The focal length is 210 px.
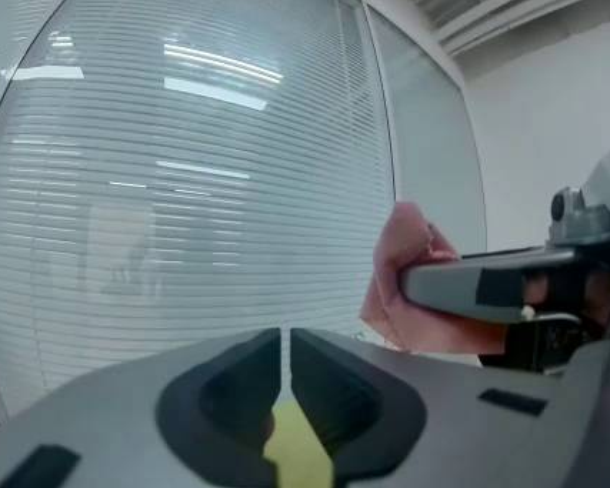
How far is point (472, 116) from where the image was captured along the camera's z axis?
1.219m

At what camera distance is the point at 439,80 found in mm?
998

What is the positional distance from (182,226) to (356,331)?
0.531 m

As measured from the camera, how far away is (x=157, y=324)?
1.147ft

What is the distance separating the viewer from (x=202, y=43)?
0.362 m

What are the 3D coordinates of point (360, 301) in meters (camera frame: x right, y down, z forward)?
(0.160, 0.167, 0.612)

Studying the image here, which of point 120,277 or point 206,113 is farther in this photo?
point 206,113

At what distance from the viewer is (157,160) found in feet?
1.117

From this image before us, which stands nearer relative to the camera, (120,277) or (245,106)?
(120,277)

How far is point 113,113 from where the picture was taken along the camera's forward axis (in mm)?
282

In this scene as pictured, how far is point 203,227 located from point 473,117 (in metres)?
1.897

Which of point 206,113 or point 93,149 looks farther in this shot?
point 206,113

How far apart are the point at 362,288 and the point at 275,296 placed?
269mm

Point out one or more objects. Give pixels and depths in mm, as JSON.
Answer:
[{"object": "cloth", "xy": [390, 248], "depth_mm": 134}]

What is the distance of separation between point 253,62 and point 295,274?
1.824 feet

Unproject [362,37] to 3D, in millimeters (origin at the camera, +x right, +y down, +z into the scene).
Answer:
(266, -862, 674)

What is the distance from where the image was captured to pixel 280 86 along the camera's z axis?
477 millimetres

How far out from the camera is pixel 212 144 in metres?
0.395
